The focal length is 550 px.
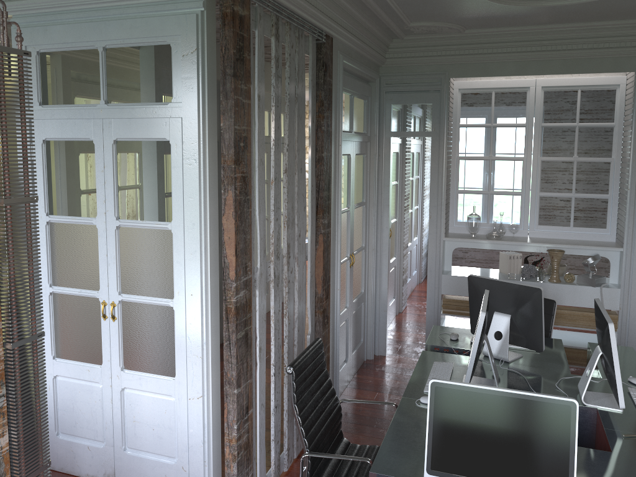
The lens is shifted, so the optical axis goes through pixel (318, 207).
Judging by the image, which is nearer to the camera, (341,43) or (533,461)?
(533,461)

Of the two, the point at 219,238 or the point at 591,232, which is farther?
the point at 219,238

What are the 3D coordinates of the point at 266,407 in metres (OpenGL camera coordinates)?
(-0.41, -1.57, -4.31)

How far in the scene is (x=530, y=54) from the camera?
4.64 meters

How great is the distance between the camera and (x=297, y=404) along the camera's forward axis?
100 inches

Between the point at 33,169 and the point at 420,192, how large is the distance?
5790 millimetres

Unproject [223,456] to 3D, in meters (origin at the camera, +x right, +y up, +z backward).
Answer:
(-0.62, -1.64, -3.62)

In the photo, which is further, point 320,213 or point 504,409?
point 320,213

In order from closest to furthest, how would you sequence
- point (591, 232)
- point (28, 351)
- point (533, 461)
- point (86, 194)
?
point (28, 351), point (533, 461), point (86, 194), point (591, 232)

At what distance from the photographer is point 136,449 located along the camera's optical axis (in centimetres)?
324

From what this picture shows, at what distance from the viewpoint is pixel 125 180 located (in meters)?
3.07

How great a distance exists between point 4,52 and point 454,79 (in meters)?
4.47

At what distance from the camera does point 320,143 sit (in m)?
3.71

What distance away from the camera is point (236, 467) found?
2.68 meters

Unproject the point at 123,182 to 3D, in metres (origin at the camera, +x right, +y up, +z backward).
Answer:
(-1.09, 0.14, -3.08)

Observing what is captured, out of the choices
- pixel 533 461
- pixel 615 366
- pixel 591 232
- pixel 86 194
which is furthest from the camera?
pixel 591 232

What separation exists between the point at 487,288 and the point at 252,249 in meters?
1.58

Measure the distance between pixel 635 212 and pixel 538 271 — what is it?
91 cm

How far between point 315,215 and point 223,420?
1.72 metres

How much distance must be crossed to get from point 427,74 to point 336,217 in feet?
5.93

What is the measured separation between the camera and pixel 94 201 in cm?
316

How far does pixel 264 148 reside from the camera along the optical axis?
2916 mm

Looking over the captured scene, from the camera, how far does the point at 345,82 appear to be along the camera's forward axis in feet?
13.9
